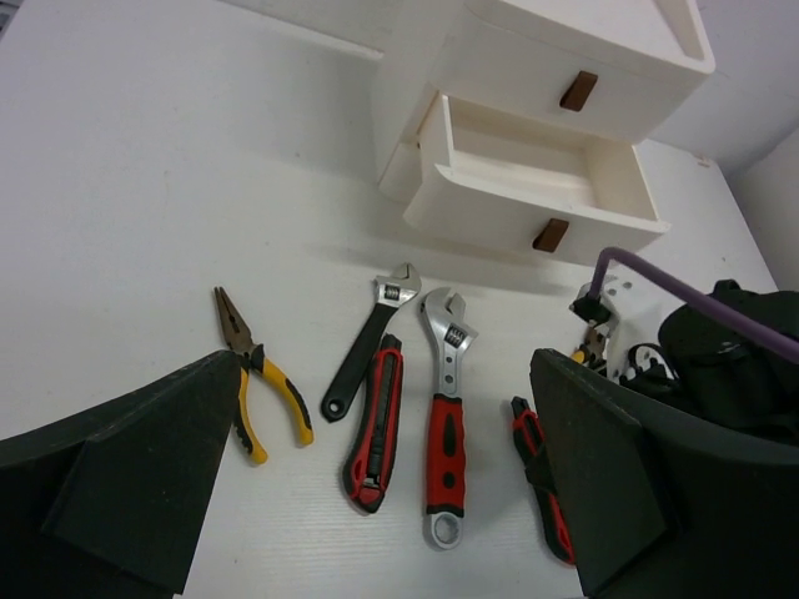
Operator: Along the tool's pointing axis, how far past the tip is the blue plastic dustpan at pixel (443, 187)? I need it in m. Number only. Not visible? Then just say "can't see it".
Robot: can't see it
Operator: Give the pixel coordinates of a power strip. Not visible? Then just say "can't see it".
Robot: can't see it
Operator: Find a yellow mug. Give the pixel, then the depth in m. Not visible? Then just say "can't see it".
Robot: can't see it
